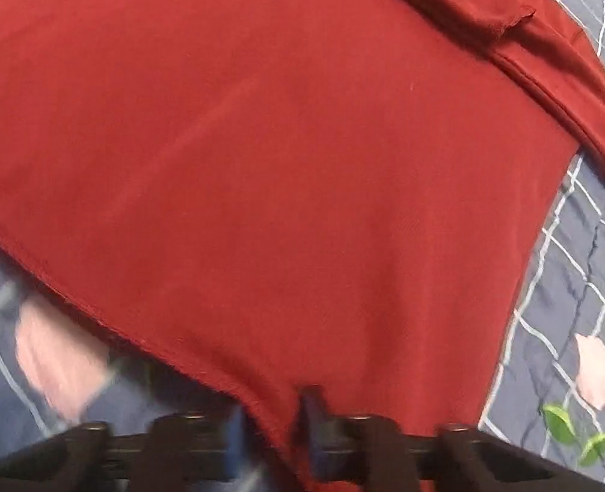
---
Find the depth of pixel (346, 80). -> 0.233 meters
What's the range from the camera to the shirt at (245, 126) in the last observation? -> 0.204 meters
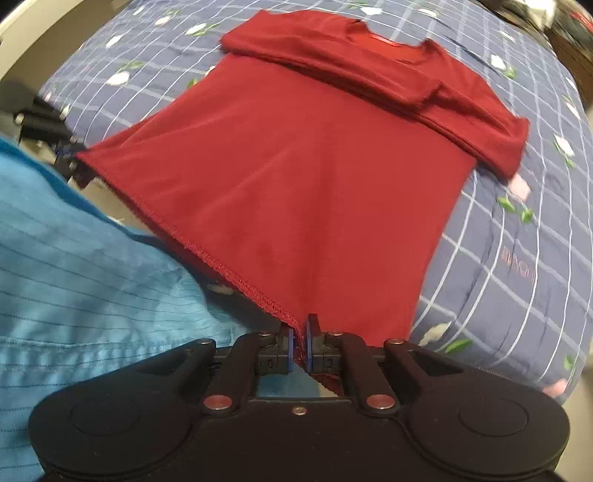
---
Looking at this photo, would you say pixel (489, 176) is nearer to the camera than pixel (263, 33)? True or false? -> true
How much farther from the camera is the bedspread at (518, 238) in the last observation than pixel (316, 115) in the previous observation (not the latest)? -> 0.067 meters
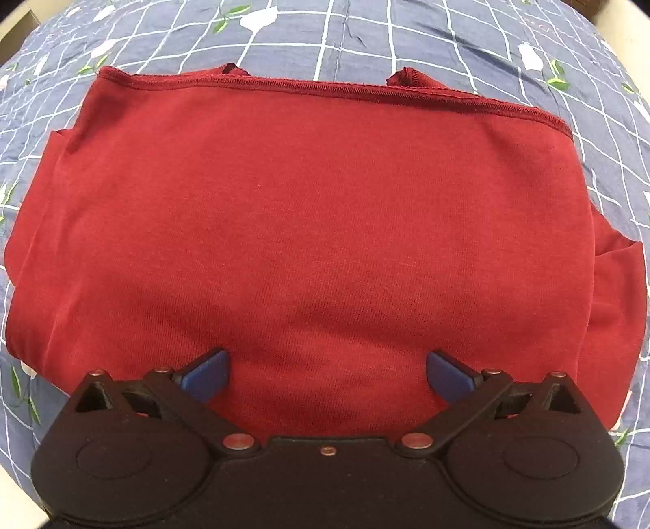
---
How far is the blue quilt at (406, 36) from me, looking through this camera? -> 0.240 meters
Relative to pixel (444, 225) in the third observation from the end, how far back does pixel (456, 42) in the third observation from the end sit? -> 0.080 meters
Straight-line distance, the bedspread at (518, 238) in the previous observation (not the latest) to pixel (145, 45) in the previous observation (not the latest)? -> 0.813 meters
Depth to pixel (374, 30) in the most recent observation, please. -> 0.243 meters
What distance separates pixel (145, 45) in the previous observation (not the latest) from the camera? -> 0.423 meters
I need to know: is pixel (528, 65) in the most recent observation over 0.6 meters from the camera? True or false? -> false
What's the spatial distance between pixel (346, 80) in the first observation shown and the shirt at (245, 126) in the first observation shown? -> 0.068 meters
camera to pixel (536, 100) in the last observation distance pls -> 0.220 meters
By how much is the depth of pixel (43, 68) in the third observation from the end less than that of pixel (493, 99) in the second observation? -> 0.139 meters
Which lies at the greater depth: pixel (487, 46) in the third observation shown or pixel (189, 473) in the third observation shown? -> pixel (487, 46) in the third observation shown
